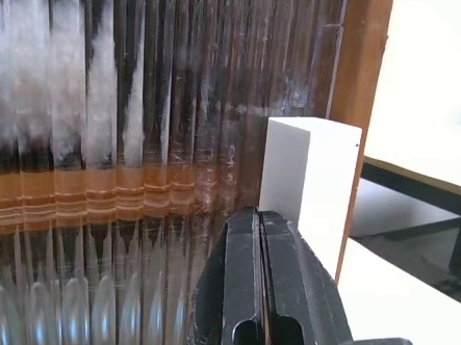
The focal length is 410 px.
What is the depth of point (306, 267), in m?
0.09
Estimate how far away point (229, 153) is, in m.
0.13
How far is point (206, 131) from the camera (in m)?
0.14
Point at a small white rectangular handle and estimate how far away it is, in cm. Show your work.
Pixel: (310, 185)
Edges: (261, 187), (348, 201)
Apparent size = sqrt((348 - 261)^2 + (201 - 187)^2) = 88 px
True size: about 2.5 cm
Depth = focal length * true size / apparent size = 410 * 2.5 / 88 = 11.6 cm
